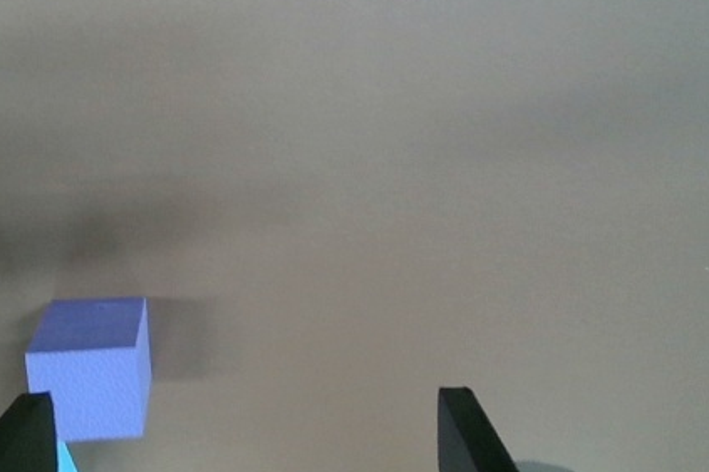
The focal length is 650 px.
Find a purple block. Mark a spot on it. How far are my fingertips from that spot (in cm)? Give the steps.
Where the fingertips would meet: pixel (247, 401), depth: about 16.4 cm
Purple block: pixel (87, 355), depth: about 35.6 cm
Ahead = object depth - fingertip depth = 35.6 - 16.4 = 19.2 cm
Right of the fingertips: about -10.1 cm
Down from the fingertips: about 4.5 cm
Distance = sqrt(ahead^2 + right^2 + down^2) = sqrt(19.2^2 + (-10.1)^2 + 4.5^2) = 22.2 cm
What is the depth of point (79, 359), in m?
0.356
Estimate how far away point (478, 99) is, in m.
0.401
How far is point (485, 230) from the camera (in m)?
0.428
